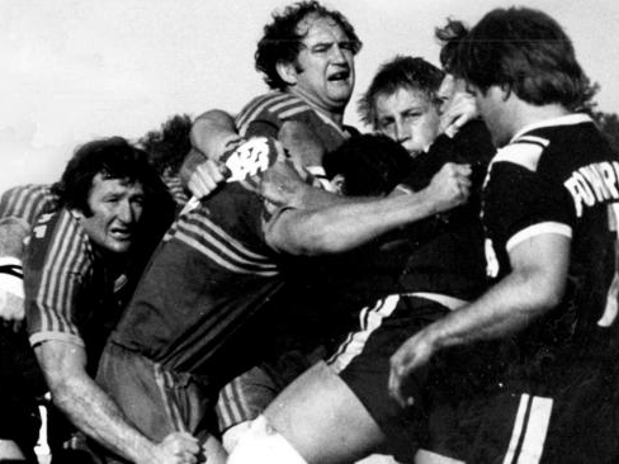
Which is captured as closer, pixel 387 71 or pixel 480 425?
pixel 480 425

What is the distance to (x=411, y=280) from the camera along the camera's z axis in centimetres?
455

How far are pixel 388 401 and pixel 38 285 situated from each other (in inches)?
73.7

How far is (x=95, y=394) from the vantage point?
522 centimetres

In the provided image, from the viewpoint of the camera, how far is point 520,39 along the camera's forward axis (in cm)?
419

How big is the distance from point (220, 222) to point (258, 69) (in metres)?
1.42

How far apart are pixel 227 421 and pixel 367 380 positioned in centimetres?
113

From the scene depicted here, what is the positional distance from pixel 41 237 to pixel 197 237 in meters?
0.96

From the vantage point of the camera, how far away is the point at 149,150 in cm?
726

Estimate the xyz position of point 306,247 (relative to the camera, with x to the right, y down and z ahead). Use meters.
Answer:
(-0.01, 0.05, 4.56)

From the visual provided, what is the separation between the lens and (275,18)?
6.37 metres

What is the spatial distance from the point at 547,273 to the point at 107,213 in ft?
8.27

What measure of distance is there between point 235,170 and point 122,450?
1062 mm

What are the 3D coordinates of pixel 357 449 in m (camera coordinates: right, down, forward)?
(0.14, 0.66, 4.39)

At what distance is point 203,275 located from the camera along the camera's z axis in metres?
5.10

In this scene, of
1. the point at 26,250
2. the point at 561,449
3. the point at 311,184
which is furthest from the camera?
the point at 26,250

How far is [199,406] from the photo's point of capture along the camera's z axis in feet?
17.3

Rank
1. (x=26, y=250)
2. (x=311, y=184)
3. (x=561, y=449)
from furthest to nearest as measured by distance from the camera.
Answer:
(x=26, y=250)
(x=311, y=184)
(x=561, y=449)

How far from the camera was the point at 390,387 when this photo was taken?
4148 millimetres

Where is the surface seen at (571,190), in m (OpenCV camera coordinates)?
(0.72, -0.11, 4.00)

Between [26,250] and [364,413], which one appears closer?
[364,413]

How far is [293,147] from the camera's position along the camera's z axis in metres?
5.19

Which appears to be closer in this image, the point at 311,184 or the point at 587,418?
the point at 587,418
